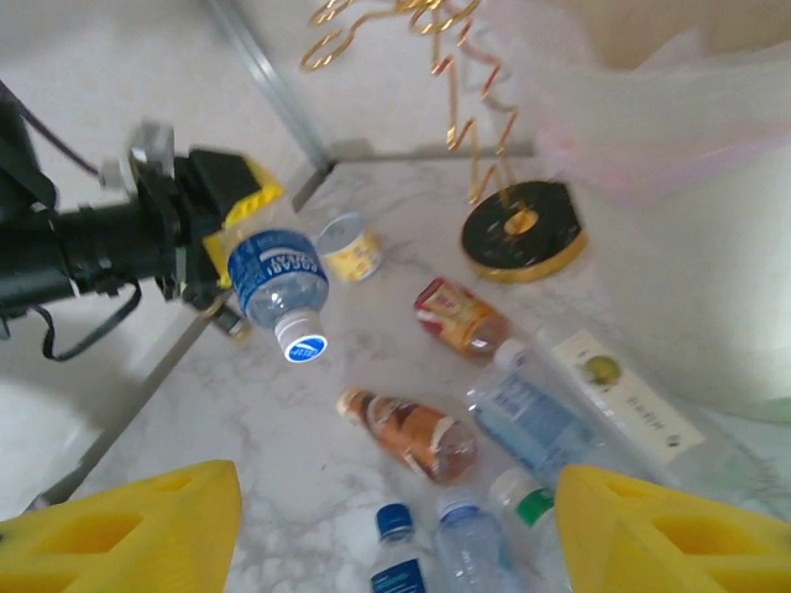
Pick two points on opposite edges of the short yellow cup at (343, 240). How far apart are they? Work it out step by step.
True size: about 9.4 cm
Endpoints: (331, 221), (367, 276)
Apparent size = sqrt((367 - 331)^2 + (276 - 221)^2) = 66 px
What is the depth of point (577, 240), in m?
0.523
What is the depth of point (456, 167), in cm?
74.4
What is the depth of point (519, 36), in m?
0.245
